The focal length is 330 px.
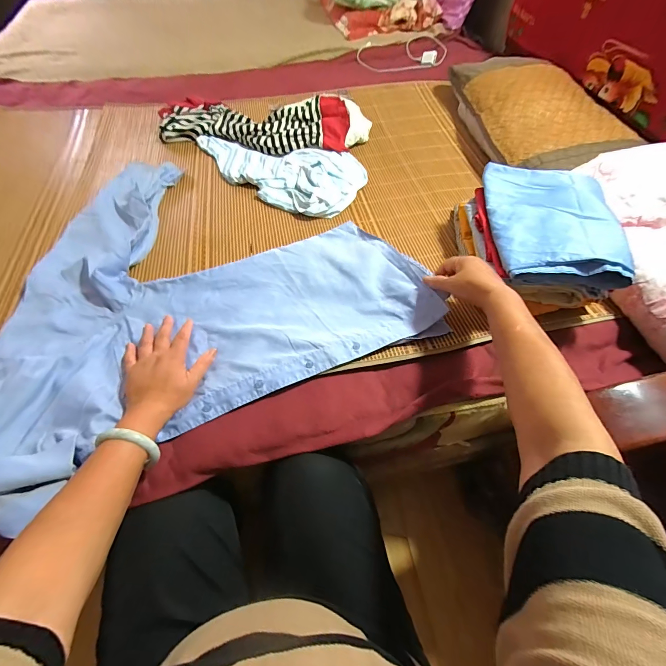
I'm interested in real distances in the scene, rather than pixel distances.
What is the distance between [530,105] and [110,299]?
1017 mm

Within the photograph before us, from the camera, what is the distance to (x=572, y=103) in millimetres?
832

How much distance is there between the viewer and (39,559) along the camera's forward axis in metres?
0.29

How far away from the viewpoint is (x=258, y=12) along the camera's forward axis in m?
1.47

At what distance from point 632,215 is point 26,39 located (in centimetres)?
187.3

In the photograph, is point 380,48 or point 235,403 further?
point 380,48

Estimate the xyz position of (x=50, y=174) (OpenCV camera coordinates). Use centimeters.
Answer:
(-66.2, -37.2, 77.9)

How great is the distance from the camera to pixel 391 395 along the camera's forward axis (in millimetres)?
518

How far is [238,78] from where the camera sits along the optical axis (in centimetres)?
113.4

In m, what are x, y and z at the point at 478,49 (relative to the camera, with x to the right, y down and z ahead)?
(0.552, -1.075, 1.264)

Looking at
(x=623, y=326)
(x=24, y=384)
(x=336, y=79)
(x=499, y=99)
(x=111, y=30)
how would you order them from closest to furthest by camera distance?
(x=24, y=384), (x=623, y=326), (x=499, y=99), (x=336, y=79), (x=111, y=30)

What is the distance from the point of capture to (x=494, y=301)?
0.43 meters

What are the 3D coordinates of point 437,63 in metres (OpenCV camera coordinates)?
(0.364, -0.941, 1.162)

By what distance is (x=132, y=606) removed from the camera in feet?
1.33

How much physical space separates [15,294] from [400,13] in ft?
5.15

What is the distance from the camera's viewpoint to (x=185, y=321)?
0.56 m

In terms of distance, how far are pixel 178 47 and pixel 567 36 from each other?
1.35 m

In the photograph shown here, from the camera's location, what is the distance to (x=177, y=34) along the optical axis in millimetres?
1361

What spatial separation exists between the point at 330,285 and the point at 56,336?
1.475ft

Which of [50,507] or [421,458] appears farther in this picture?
[421,458]

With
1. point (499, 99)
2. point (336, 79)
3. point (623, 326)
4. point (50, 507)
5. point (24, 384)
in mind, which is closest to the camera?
point (50, 507)

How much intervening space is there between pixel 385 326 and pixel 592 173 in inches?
20.36
